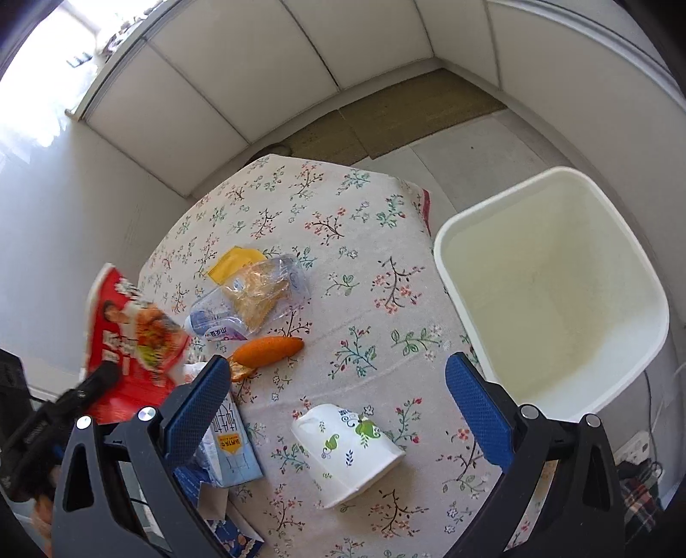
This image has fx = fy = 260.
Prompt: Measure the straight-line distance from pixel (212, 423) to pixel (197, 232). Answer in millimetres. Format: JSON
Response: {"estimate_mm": 345}

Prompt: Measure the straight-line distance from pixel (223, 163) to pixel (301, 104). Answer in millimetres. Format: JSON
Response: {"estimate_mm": 398}

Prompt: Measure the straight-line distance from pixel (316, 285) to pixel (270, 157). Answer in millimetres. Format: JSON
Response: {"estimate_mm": 291}

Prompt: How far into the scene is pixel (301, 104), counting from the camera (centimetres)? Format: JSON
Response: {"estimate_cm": 80.5}

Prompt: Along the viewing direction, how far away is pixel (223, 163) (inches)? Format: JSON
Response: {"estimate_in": 36.9}

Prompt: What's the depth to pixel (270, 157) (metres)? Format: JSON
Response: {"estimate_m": 0.433}

